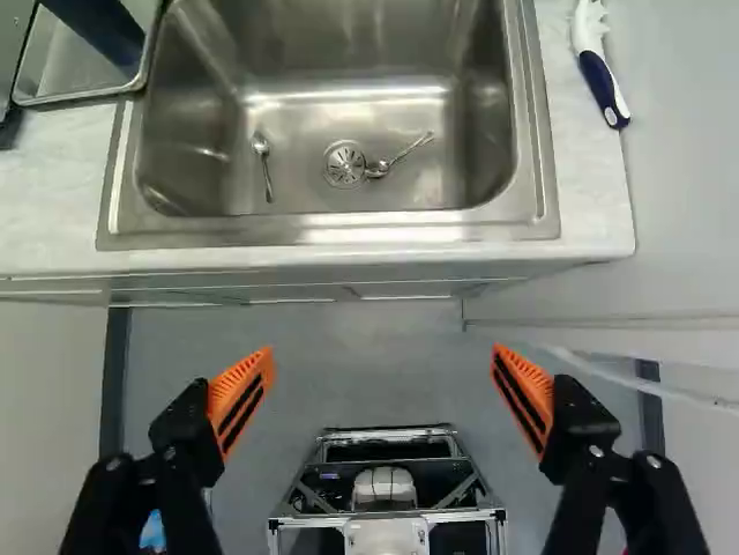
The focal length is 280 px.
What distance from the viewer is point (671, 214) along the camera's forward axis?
0.31 meters

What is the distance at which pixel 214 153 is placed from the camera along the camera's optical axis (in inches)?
20.44

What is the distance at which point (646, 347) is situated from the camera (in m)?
0.34

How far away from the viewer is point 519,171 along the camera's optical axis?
0.36 m

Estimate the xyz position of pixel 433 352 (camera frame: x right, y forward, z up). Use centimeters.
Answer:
(23.2, 118.8, -27.2)

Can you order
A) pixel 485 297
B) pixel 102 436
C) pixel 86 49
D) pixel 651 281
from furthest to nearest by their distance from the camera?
1. pixel 102 436
2. pixel 485 297
3. pixel 86 49
4. pixel 651 281

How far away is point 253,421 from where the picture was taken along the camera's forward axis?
3.844 feet

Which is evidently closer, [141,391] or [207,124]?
[207,124]

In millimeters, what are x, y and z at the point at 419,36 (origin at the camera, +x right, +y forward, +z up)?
(75, 510, 471)

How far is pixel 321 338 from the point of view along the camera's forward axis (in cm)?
120.2

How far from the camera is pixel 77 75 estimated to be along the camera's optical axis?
404 millimetres

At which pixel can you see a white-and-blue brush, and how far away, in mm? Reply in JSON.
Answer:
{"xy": [601, 69], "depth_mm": 352}

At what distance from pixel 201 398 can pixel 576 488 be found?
15.0 centimetres

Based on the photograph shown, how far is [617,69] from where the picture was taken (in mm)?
377

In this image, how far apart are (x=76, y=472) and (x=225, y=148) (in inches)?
55.37

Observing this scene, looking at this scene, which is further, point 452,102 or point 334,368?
point 334,368

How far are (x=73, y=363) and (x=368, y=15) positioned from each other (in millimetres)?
1512

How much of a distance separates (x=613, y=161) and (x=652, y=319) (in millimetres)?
209
